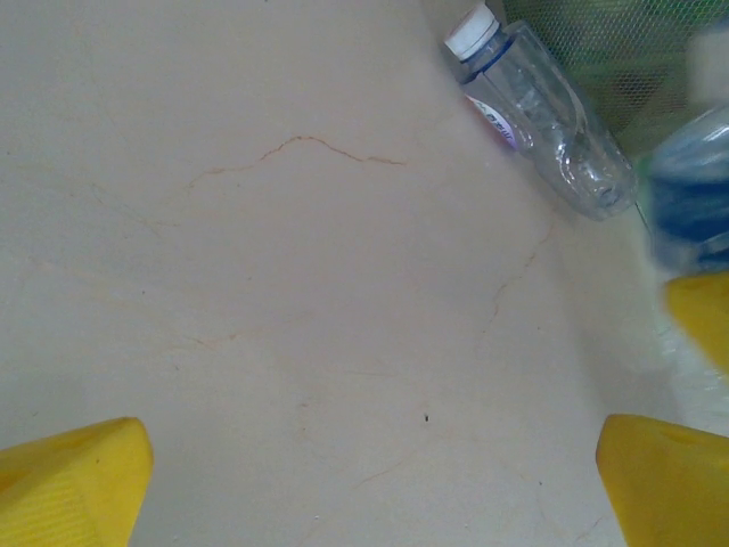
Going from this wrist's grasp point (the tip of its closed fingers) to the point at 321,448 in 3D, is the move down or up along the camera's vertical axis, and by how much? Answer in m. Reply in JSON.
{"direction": "down", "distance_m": 0.040}

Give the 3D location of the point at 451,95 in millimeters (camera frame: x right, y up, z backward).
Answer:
(59, 122, -306)

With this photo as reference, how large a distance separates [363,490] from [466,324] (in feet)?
0.360

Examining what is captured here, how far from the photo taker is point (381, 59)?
0.274 m

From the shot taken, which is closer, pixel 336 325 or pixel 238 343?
pixel 238 343

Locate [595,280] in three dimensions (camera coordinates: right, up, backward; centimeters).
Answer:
(18.6, -0.6, -35.9)

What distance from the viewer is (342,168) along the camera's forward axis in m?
0.235

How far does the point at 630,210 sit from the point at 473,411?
302 millimetres

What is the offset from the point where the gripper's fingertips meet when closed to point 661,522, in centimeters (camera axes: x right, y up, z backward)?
(4.8, -0.7, 2.0)

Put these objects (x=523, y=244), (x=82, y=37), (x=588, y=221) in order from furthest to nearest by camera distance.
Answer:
(x=588, y=221)
(x=523, y=244)
(x=82, y=37)

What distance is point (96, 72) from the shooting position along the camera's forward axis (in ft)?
0.571

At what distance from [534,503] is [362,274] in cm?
17.1

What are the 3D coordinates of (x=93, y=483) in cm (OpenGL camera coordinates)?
(-4.8, -3.7, -7.8)

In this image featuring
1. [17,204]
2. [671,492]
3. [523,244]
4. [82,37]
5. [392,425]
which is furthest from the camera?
[523,244]

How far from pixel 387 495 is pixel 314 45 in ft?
0.768

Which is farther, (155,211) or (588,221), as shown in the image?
(588,221)

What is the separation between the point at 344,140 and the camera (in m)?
0.241

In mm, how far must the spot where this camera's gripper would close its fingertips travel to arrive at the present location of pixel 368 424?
120

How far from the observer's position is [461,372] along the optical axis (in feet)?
0.821

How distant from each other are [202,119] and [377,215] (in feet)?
0.322

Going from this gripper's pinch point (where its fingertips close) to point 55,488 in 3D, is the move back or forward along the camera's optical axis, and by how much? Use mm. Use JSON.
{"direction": "back", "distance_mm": 24}

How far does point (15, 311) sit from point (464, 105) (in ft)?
0.920

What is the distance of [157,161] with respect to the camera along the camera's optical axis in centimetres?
18.0

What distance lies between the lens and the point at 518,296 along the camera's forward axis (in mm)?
296

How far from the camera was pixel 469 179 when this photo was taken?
29.6cm

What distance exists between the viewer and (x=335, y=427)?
198 mm

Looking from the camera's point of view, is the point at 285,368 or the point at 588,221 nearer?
the point at 285,368
